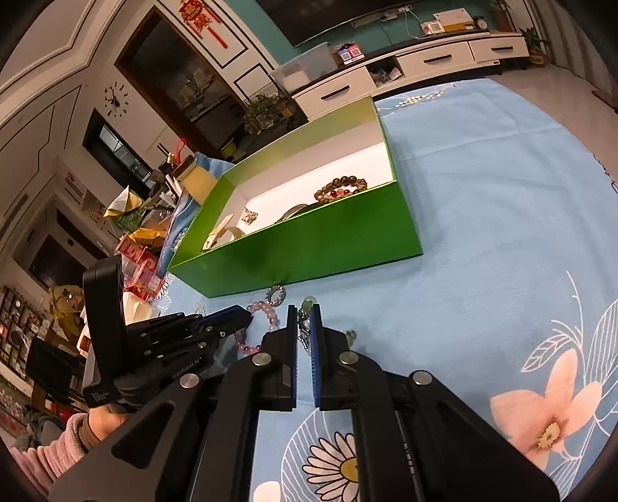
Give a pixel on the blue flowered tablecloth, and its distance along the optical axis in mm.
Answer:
(502, 231), 135 mm

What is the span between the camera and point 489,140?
0.620ft

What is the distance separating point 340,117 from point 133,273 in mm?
679

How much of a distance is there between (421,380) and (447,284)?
10.6 centimetres

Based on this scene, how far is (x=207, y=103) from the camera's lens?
325.6 cm

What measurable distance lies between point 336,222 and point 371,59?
1.724 meters

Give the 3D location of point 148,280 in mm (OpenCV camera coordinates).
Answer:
(-325, 60, 413)

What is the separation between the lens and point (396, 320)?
0.152 meters

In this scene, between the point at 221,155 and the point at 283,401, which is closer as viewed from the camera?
the point at 283,401

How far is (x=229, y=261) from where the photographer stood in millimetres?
216

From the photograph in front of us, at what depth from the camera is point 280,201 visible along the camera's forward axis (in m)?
0.351

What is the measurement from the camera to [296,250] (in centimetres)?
18.9

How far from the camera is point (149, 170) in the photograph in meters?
2.629

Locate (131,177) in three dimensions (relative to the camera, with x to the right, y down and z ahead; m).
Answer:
(-2.855, -1.212, 3.006)

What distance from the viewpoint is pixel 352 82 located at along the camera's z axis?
1.355 meters

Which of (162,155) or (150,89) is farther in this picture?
(162,155)

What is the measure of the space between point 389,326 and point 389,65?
1.891m
